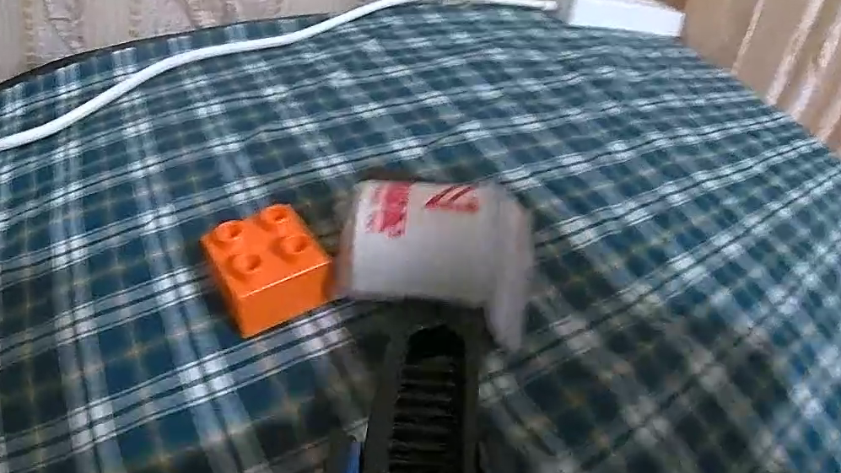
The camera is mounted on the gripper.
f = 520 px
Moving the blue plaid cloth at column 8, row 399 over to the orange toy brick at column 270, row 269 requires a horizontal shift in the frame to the right.
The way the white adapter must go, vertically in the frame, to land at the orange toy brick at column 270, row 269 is down.
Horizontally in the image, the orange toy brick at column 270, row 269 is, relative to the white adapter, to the left.
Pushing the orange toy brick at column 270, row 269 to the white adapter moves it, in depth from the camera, farther
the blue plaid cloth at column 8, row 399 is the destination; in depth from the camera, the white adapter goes closer
